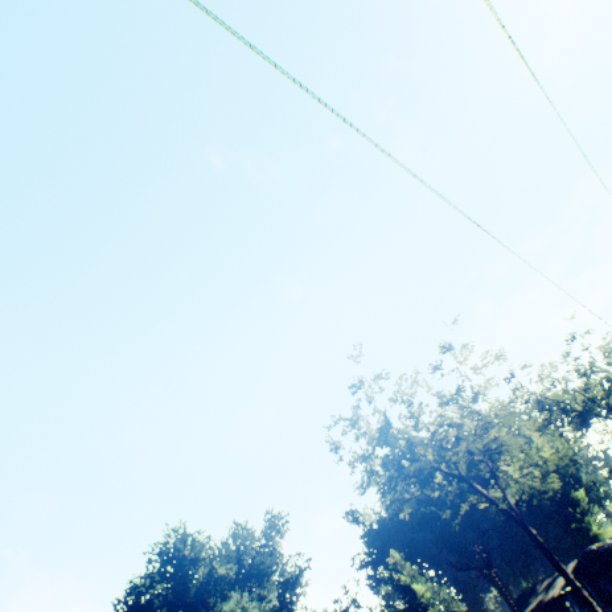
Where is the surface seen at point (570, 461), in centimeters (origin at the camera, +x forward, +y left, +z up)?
(7191, -4753, -2878)

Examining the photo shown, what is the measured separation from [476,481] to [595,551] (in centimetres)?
2804

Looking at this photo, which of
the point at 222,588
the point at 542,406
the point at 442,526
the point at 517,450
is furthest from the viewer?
the point at 442,526

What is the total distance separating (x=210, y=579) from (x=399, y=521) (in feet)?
135

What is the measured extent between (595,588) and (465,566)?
29.6 metres

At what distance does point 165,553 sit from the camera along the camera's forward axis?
50.4m

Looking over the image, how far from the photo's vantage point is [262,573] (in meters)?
49.4

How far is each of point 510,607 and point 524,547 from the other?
34.8 ft

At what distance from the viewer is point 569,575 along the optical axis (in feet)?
82.8

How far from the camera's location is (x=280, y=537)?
2085 inches

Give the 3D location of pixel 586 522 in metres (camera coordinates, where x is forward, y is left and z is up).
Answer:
(65.38, -46.54, -36.63)

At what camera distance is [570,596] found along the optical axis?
4481cm

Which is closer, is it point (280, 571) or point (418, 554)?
point (280, 571)

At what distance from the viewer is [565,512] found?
2698 inches

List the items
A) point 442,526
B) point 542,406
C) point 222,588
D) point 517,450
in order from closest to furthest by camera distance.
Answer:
point 517,450 < point 222,588 < point 542,406 < point 442,526

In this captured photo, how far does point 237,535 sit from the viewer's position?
186ft

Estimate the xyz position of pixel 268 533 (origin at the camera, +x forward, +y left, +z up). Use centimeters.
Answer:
(5266, 475, -3028)

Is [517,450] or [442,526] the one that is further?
[442,526]

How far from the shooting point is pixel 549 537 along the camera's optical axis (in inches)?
2767

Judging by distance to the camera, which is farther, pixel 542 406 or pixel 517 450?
pixel 542 406

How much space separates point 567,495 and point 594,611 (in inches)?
2162

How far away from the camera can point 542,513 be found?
65.3 meters

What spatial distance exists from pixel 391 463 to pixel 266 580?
3078 centimetres
